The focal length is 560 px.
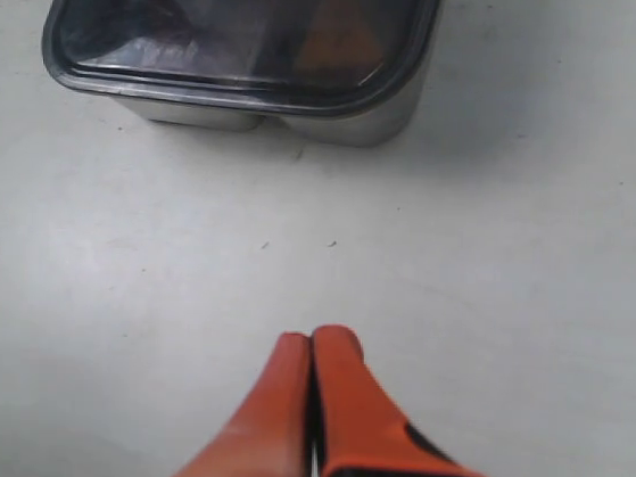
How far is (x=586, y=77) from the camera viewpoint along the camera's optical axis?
285mm

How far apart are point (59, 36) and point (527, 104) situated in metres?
0.262

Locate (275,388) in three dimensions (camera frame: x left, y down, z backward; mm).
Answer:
(7, 24, -92)

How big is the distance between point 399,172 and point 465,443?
0.137 meters

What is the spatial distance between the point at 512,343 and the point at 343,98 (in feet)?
0.444

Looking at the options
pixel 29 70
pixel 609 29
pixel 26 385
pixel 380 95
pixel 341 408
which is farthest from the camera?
pixel 29 70

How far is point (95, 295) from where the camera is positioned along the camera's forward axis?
1.132ft

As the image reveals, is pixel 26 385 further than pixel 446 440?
Yes

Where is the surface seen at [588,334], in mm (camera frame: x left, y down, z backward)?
(-119, 42, -251)

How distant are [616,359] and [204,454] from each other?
22.3 centimetres

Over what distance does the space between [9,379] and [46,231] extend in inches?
3.74

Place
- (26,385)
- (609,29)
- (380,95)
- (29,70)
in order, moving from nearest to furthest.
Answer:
(380,95)
(609,29)
(26,385)
(29,70)

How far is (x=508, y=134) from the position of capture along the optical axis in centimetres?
29.0

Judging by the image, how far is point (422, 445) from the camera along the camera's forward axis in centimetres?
7.6

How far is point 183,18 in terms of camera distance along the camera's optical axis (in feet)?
0.955

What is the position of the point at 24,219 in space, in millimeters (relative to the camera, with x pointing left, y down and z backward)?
(200, -13, -382)

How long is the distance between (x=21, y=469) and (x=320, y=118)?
0.262m

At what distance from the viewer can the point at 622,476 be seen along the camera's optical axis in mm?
232

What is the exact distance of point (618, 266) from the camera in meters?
0.255

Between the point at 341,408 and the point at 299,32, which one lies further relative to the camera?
the point at 299,32

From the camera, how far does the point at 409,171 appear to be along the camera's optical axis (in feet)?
0.991

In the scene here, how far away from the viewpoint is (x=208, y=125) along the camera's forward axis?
344mm

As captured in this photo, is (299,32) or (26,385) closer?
(299,32)
